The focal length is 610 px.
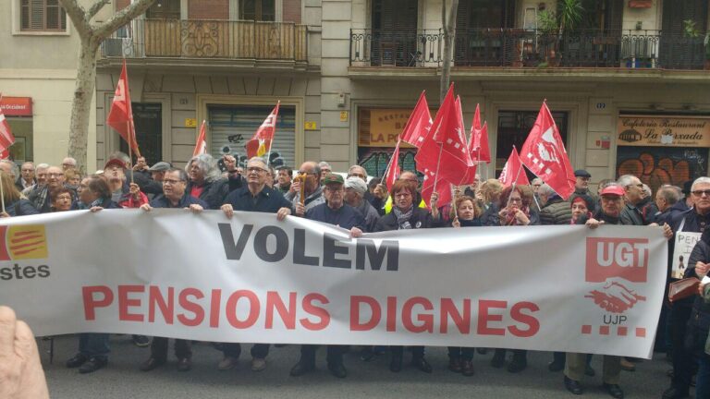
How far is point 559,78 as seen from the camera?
51.4 ft

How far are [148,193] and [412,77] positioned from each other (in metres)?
9.79

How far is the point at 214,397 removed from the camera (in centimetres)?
476

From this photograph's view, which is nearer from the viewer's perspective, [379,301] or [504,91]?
[379,301]

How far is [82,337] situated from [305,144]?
11.9 meters

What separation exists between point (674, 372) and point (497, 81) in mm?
12023

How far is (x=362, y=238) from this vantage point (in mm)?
5059

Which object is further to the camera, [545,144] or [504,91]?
[504,91]

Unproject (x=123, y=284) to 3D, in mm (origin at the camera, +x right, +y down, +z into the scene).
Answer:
(-1946, 711, 5090)

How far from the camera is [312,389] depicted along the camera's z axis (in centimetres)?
497

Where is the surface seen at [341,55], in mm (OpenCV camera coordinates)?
(-365, -3919, 16516)

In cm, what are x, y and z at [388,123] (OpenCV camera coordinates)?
(94, -213, 1689)

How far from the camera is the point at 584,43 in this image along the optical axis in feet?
52.7

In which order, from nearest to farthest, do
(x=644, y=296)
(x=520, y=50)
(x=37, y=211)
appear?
1. (x=644, y=296)
2. (x=37, y=211)
3. (x=520, y=50)

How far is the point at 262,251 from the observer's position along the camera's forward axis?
5.06 m

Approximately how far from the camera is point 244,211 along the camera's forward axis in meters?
5.09

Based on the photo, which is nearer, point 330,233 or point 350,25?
point 330,233

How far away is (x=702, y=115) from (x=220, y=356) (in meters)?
15.5

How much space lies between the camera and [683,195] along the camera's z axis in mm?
7688

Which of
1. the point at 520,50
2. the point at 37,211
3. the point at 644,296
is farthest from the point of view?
the point at 520,50

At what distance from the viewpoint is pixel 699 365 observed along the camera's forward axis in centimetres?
466

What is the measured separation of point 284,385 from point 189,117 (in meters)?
12.9

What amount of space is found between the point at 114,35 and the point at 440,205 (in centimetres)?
1341
